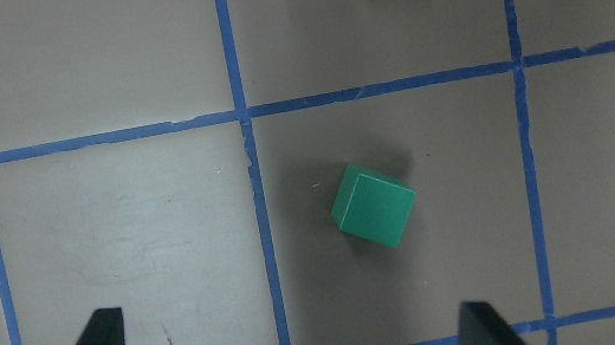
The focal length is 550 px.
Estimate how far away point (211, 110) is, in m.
0.478
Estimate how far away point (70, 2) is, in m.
0.469
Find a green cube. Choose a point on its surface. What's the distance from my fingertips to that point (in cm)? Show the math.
Where the fingertips would meet: pixel (286, 316), depth ≈ 16.0 cm
Green cube: pixel (371, 209), depth ≈ 43.5 cm
Forward = object depth - fingertip depth = 43.5 - 16.0 = 27.5 cm
Right of the fingertips ≈ 8.8 cm
Down from the fingertips ≈ 1.5 cm
Total distance = sqrt(forward^2 + right^2 + down^2) = sqrt(27.5^2 + 8.8^2 + 1.5^2) = 28.9 cm
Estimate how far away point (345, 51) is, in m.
0.473
